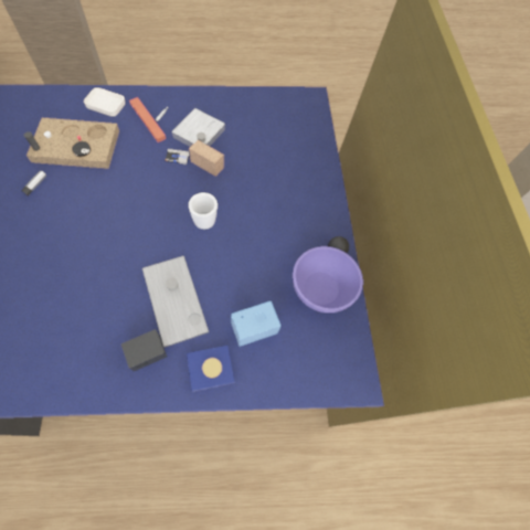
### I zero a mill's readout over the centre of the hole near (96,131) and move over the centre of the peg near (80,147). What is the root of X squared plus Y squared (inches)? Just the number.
2.6

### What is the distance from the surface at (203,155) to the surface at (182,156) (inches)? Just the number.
3.0

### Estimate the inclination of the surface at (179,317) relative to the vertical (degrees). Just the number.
90

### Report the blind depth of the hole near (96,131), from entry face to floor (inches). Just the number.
0.6

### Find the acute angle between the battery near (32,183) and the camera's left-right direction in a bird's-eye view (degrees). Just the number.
64

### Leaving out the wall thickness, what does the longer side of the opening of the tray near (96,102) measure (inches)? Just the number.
3.5

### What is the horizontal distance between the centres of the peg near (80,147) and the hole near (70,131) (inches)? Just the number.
2.8

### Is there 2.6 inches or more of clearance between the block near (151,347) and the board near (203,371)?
no

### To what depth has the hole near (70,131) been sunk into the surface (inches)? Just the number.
0.3

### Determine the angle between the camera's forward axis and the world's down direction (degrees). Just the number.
26

